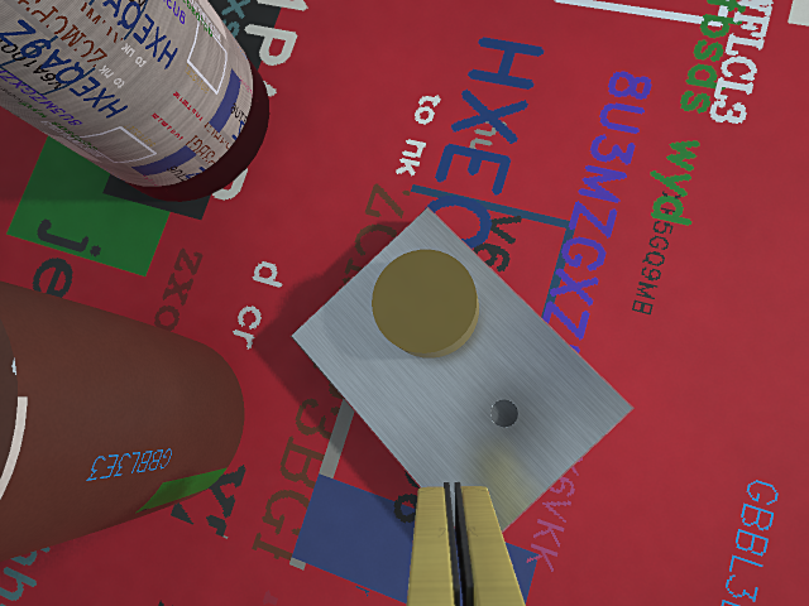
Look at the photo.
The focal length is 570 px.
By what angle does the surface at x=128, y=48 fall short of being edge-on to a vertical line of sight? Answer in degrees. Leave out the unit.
0
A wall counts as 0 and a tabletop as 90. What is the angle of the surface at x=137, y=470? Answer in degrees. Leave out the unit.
1
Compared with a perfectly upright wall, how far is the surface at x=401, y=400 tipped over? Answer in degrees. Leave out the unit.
90
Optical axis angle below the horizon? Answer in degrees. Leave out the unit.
75
